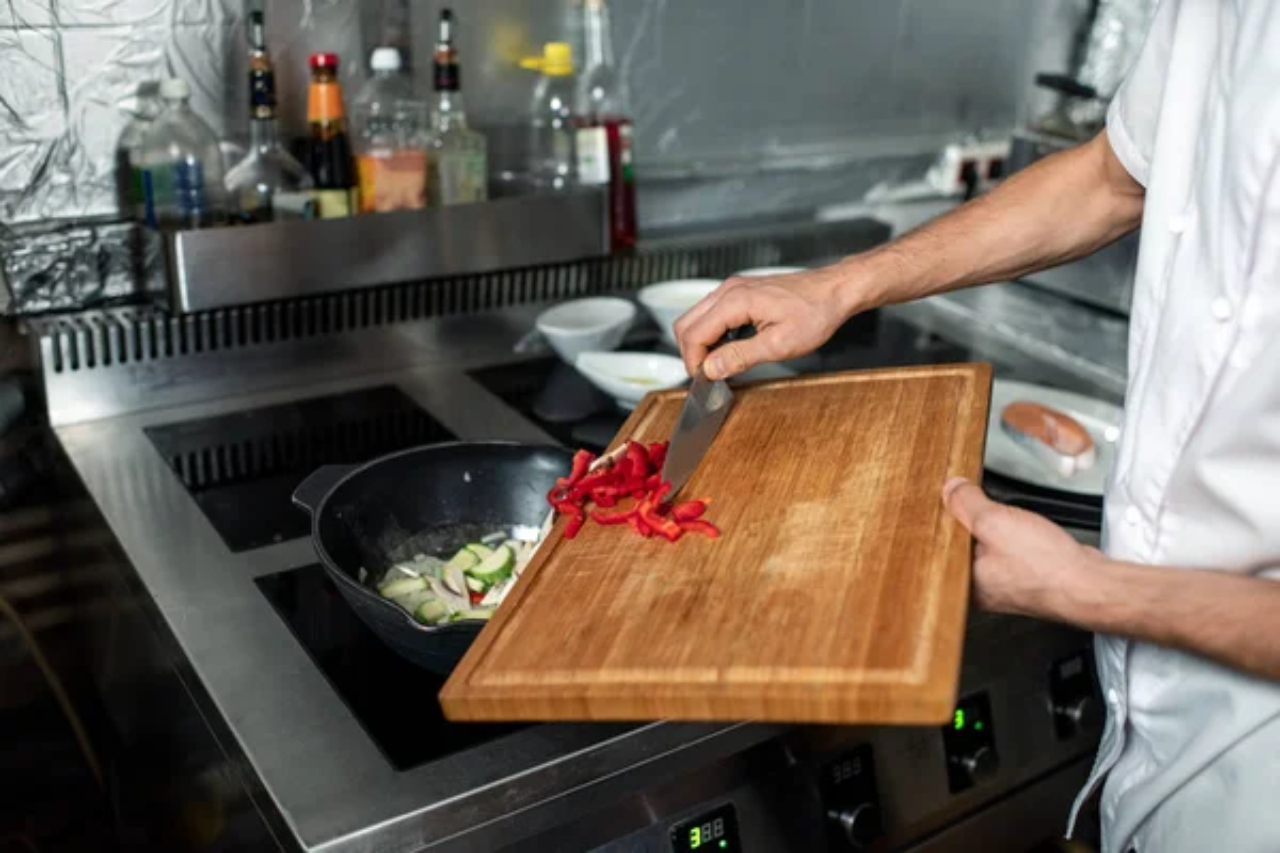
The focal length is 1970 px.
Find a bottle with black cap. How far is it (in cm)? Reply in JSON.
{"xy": [453, 131], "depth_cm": 288.2}
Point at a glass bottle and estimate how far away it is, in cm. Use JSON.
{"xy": [267, 156], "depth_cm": 273.2}
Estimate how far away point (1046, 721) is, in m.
2.453
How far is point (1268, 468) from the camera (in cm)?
197.3
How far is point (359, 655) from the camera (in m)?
2.140
